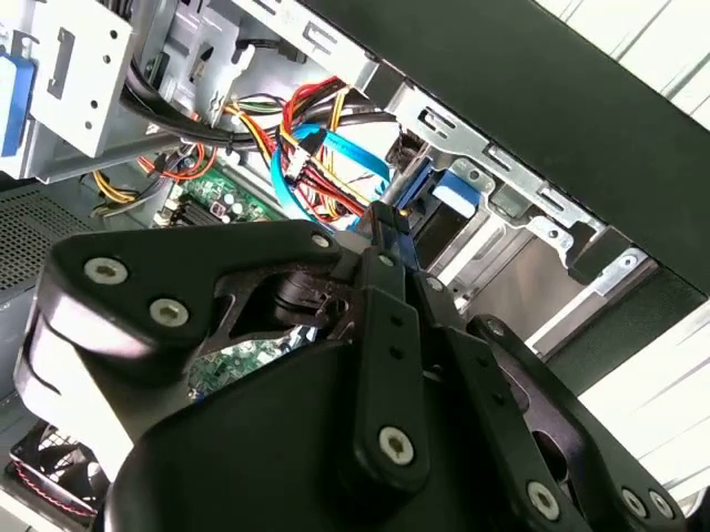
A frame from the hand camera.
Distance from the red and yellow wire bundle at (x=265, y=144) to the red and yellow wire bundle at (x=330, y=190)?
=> 10.3 cm
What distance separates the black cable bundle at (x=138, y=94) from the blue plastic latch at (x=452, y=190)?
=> 17.6 cm
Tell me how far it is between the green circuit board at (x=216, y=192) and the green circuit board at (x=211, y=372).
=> 18.7 cm
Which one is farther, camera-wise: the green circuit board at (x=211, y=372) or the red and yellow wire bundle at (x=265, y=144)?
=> The green circuit board
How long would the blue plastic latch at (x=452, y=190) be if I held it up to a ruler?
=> 1.6 cm
